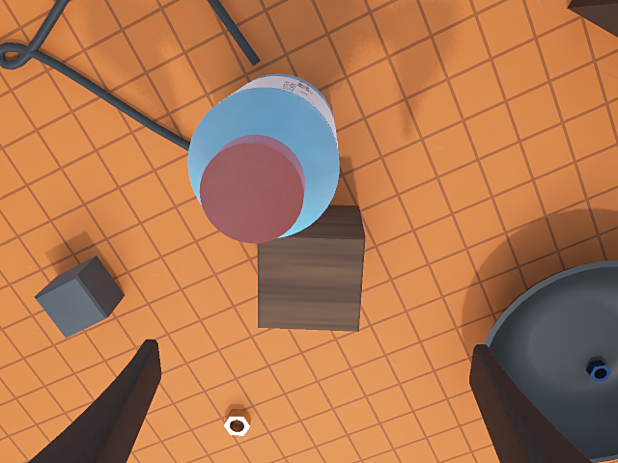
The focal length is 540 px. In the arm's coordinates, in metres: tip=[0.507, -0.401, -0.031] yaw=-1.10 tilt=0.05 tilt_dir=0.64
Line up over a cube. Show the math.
Cube: at (314, 274)
Going straight down, the gripper lands at: (317, 277)
Error right in the picture: about -0.002 m
Error up in the picture: about 0.001 m
Picture right, in the arm's axes = (cos(yaw), sin(yaw)) = (cos(-1.10), sin(-1.10)) = (0.454, -0.891)
Picture up, in the arm's axes = (-sin(yaw), cos(yaw)) = (0.891, 0.454)
Move = error right * picture right + error up * picture up = -0.002 * (0.454, -0.891) + 0.001 * (0.891, 0.454) = (0.000, 0.002) m
Goal = tip + move = (0.507, -0.401) + (0.000, 0.002) = (0.507, -0.399) m
Distance to move = sqrt(0.000^2 + 0.002^2) = 0.002 m
Lined up before moving (within 0.02 m)? 0.002 < 0.02, so yes
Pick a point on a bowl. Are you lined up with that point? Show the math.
Bowl: at (564, 352)
Going straight down, the gripper lands at: (317, 277)
Error right in the picture: about 0.131 m
Error up in the picture: about -0.061 m
Picture right, in the arm's axes = (cos(yaw), sin(yaw)) = (cos(-1.10), sin(-1.10)) = (0.454, -0.891)
Picture up, in the arm's axes = (-sin(yaw), cos(yaw)) = (0.891, 0.454)
Move = error right * picture right + error up * picture up = 0.131 * (0.454, -0.891) + (-0.061) * (0.891, 0.454) = (0.005, -0.144) m
Goal = tip + move = (0.507, -0.401) + (0.005, -0.144) = (0.512, -0.545) m
Distance to move = sqrt(0.005^2 + (-0.144)^2) = 0.144 m
Lined up (within 0.02 m)? 0.144 >= 0.02, so no
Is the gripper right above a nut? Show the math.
Nut: at (237, 427)
Going straight down, the gripper lands at: (317, 277)
Error right in the picture: about -0.046 m
Error up in the picture: about -0.116 m
Picture right, in the arm's axes = (cos(yaw), sin(yaw)) = (cos(-1.10), sin(-1.10)) = (0.454, -0.891)
Picture up, in the arm's axes = (-sin(yaw), cos(yaw)) = (0.891, 0.454)
Move = error right * picture right + error up * picture up = -0.046 * (0.454, -0.891) + (-0.116) * (0.891, 0.454) = (-0.124, -0.012) m
Goal = tip + move = (0.507, -0.401) + (-0.124, -0.012) = (0.383, -0.413) m
Distance to move = sqrt((-0.124)^2 + (-0.012)^2) = 0.125 m
Lined up (within 0.02 m)? 0.125 >= 0.02, so no
